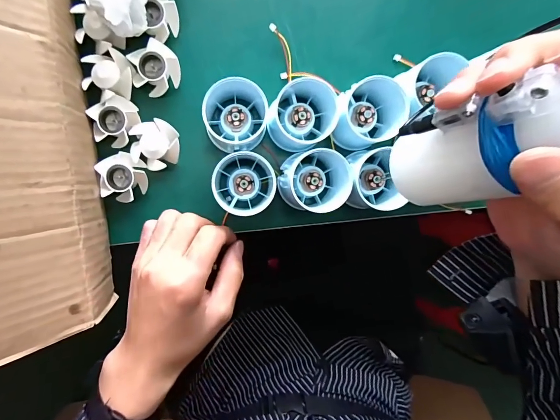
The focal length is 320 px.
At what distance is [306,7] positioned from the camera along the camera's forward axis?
0.993 ft

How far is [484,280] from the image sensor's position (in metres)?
0.323

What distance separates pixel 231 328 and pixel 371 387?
0.687 ft

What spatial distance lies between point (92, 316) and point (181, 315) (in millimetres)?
74

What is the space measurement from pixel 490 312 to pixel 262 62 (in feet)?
0.928

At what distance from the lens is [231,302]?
0.261 meters

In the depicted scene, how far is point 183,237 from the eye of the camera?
0.246 meters

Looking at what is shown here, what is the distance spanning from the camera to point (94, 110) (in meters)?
0.265

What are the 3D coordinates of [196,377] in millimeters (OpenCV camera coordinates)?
(-122, 241, 448)

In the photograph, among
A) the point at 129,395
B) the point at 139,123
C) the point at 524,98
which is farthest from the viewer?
the point at 139,123

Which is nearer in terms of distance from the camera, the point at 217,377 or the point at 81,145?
the point at 81,145

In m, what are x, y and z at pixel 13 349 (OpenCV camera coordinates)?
(-0.175, 0.092, 0.192)

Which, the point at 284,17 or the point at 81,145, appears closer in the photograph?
the point at 81,145

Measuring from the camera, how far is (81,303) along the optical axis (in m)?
0.226

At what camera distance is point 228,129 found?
0.275 metres

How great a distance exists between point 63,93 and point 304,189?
0.205 m

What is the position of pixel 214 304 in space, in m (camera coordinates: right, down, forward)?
(-0.054, 0.076, 0.252)

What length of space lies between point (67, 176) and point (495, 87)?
0.261m

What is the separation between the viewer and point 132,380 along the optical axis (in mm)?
238

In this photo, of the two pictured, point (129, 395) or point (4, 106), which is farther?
point (129, 395)

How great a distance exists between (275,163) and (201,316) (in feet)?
0.499

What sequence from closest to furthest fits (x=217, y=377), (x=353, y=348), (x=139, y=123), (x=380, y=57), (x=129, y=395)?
(x=129, y=395)
(x=139, y=123)
(x=380, y=57)
(x=217, y=377)
(x=353, y=348)

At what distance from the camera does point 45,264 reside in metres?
0.207
